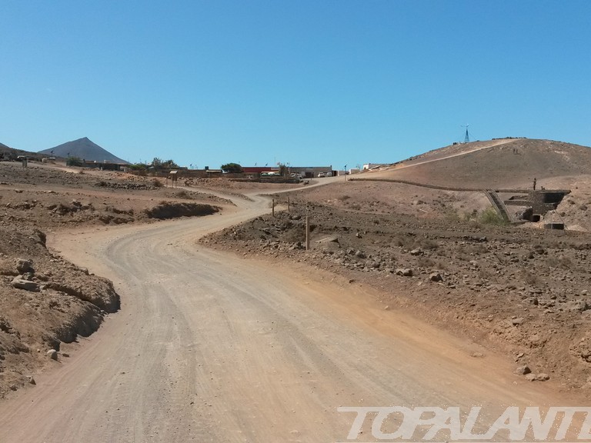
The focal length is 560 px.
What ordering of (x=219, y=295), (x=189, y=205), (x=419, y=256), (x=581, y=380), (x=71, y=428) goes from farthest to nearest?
(x=189, y=205)
(x=419, y=256)
(x=219, y=295)
(x=581, y=380)
(x=71, y=428)

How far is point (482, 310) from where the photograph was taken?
1092 centimetres

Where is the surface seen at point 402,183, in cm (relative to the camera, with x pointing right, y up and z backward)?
(1466, 523, -7613)

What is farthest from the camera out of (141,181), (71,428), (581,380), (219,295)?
(141,181)

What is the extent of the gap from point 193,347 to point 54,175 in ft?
165

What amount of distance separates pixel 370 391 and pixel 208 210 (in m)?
34.4

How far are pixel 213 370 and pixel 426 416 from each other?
3428mm

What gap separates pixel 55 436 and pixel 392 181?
73649 mm

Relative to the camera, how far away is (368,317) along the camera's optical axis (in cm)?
1209

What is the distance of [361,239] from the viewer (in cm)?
2347

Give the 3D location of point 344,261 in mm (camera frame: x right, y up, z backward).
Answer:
(1495, -1235, -16955)

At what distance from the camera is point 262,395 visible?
7672 millimetres

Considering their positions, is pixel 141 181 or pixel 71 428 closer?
pixel 71 428

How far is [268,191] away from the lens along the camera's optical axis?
71.3m

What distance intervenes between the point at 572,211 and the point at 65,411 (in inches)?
2480

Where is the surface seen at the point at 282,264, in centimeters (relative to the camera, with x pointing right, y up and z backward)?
(-42, -144, -1870)

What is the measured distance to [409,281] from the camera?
545 inches

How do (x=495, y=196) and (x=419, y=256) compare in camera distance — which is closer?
(x=419, y=256)

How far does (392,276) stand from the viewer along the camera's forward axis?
47.9ft

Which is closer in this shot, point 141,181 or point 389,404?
point 389,404

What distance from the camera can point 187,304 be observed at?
45.3 ft

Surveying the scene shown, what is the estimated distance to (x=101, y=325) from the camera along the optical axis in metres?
11.7

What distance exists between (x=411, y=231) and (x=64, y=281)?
20681mm
